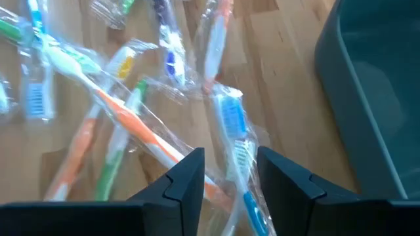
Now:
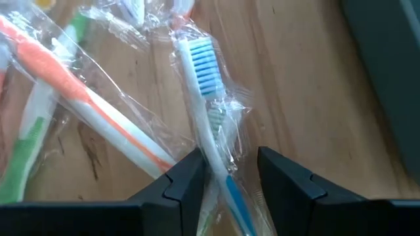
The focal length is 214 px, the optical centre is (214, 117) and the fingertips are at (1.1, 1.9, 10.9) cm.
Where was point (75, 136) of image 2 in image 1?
[139, 161]
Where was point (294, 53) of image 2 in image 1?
[290, 105]
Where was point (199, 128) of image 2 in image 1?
[229, 161]
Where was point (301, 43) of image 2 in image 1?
[295, 98]
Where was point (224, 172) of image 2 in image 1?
[245, 188]
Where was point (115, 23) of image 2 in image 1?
[165, 86]
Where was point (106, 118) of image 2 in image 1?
[167, 153]
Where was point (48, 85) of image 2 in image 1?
[125, 128]
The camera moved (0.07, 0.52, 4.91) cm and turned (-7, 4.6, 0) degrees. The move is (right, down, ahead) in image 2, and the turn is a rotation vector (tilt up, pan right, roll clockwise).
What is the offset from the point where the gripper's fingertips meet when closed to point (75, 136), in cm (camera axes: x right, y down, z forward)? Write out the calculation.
In image 1: (139, 161)
Lens distortion: small
Without the rotation = (139, 161) rotated by (7, -4.6, 0) degrees = (121, 135)
Shift in x = 121 - 75 = 46 px
Pixels from centre = 121 - 214 = -93 px
Depth = (focal length * move right - pixels from centre * move ahead) / shift = (214 * 0.07 - (-93) * 4.91) / 46 = (14.98 - (-456.63)) / 46 = 471.61 / 46 = 10.3 cm
Right of the camera = (x - centre x) * depth / focal length = (75 - 214) * 10.3 / 214 = -6.7 cm
Down from the camera = (y - centre y) * depth / focal length = (136 - 117) * 10.3 / 214 = 0.9 cm
From the fingertips = (right, down, depth) - fingertips = (-6.7, 0.9, 10.3) - (1.1, 1.9, 10.9) = (-7.8, -1.0, -0.6) cm
Between the fingers? no
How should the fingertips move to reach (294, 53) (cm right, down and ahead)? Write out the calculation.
In image 1: (290, 105)
Lens distortion: small
Without the rotation = (290, 105) rotated by (7, -4.6, 0) degrees = (272, 79)
Shift in y = 79 - 53 = 26 px
Pixels from centre = 79 - 117 = -38 px
Depth = (focal length * move down - pixels from centre * move ahead) / shift = (214 * 0.52 - (-38) * 4.91) / 26 = (111.28 - (-186.58)) / 26 = 297.86 / 26 = 11.5 cm
Right of the camera = (x - centre x) * depth / focal length = (294 - 214) * 11.5 / 214 = 4.3 cm
Down from the camera = (y - centre y) * depth / focal length = (53 - 117) * 11.5 / 214 = -3.4 cm
From the fingertips = (right, down, depth) - fingertips = (4.3, -3.4, 11.5) - (1.1, 1.9, 10.9) = (3.2, -5.3, 0.6) cm
Between the fingers? no
